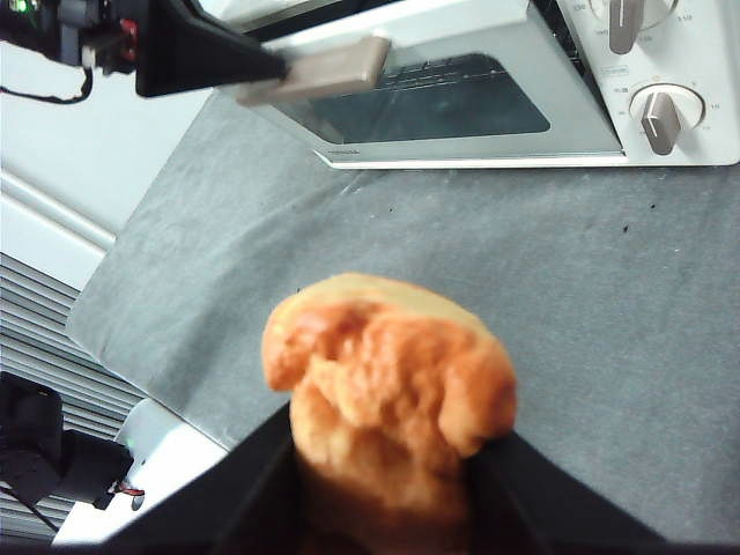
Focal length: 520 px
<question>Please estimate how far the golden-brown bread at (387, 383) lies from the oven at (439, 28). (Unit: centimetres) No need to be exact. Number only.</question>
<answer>26</answer>
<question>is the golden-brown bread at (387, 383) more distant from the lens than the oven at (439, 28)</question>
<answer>No</answer>
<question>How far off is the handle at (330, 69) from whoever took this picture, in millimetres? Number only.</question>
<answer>317</answer>
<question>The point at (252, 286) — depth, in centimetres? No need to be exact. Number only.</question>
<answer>56</answer>
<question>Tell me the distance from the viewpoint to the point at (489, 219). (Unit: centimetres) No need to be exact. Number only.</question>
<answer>42</answer>
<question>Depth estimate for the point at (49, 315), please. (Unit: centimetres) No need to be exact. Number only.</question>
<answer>145</answer>
